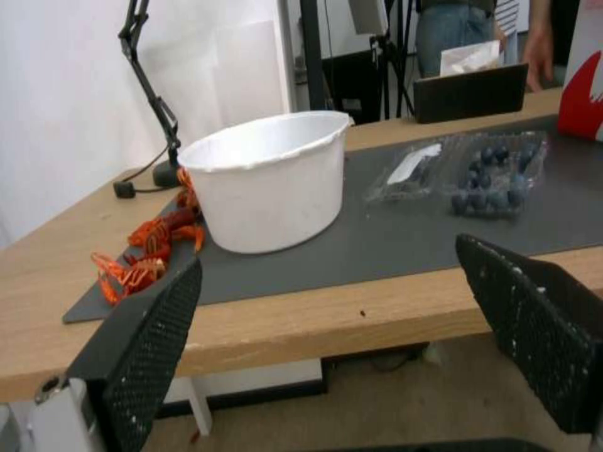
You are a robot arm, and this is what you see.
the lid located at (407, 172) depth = 0.418 meters
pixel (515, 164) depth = 0.419 meters
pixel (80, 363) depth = 0.071 meters
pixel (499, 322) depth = 0.095 meters
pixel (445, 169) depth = 0.404 meters
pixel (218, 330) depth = 0.272 meters
